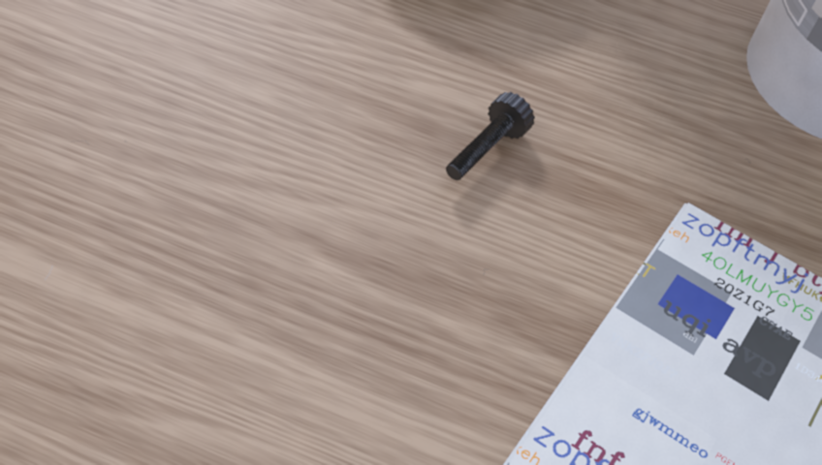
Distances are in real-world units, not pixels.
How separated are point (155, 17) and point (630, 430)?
27.2 cm

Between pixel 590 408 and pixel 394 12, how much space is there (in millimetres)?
216

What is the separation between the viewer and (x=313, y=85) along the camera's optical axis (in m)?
0.422

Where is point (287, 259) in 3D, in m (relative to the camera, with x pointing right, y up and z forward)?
(-0.047, -0.010, 0.369)

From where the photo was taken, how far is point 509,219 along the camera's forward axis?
0.390 metres

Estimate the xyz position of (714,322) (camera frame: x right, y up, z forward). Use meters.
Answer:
(0.109, -0.032, 0.352)

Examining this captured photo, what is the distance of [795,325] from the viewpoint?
0.354 m

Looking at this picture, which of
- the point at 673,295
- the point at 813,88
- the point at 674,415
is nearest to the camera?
the point at 674,415

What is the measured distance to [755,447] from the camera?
0.324 metres

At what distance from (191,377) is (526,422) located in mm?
117

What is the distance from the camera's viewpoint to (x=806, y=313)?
35.7 centimetres

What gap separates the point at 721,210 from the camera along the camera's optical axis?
0.402m

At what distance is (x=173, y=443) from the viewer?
32.3 cm

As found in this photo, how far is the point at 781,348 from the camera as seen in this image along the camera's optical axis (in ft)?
1.141

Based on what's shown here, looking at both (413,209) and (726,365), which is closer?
(726,365)

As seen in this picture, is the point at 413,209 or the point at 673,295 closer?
the point at 673,295

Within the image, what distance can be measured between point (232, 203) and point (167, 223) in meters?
0.026

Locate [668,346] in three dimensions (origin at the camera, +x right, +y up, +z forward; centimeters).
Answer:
(9.0, -4.0, 34.4)

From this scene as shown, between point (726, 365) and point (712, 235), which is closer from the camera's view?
point (726, 365)

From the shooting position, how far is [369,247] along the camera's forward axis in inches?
14.79

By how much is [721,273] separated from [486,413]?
10.4cm

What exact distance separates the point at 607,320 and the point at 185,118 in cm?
18.9

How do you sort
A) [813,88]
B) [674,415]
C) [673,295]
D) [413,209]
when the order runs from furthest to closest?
[813,88] → [413,209] → [673,295] → [674,415]
